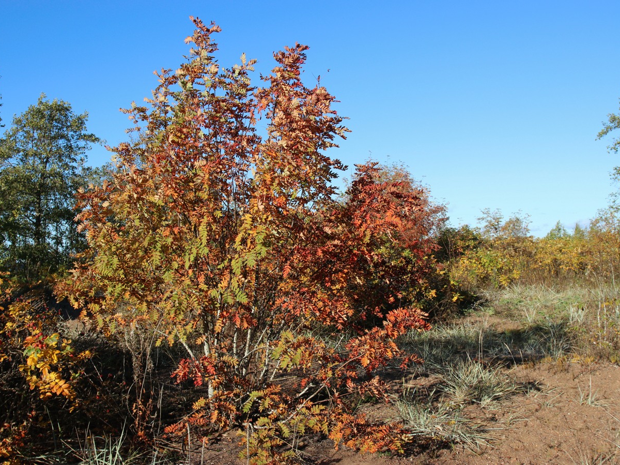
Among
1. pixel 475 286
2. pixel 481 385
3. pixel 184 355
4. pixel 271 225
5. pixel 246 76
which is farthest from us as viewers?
pixel 475 286

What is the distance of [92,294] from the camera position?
376 centimetres

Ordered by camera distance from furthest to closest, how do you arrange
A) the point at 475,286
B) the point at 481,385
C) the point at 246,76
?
the point at 475,286 → the point at 481,385 → the point at 246,76

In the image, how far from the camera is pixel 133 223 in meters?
3.64

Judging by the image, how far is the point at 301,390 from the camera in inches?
183

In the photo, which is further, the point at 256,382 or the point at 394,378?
the point at 394,378

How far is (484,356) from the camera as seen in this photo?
19.9ft

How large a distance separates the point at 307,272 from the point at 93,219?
69.1 inches

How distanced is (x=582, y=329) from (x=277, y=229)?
4924 millimetres

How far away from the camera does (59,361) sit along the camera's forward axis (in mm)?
3136

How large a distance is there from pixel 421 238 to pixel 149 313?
6301 millimetres

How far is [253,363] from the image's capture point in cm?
434

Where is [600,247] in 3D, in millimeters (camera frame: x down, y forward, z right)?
(300, 8749, 5716)

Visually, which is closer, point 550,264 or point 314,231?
point 314,231

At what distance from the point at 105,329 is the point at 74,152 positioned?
14.5 meters

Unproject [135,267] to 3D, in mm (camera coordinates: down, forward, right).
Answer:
(279, 3575, -1379)

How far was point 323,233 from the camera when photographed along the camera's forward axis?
3469 mm

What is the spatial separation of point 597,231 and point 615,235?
1.23 meters

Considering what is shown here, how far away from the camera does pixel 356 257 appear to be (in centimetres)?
370

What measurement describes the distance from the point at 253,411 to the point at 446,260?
29.9 ft

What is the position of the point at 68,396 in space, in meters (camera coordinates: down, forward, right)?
(0.99, 2.76, -1.46)

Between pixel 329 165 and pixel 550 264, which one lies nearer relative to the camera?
pixel 329 165

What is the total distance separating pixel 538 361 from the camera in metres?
5.74
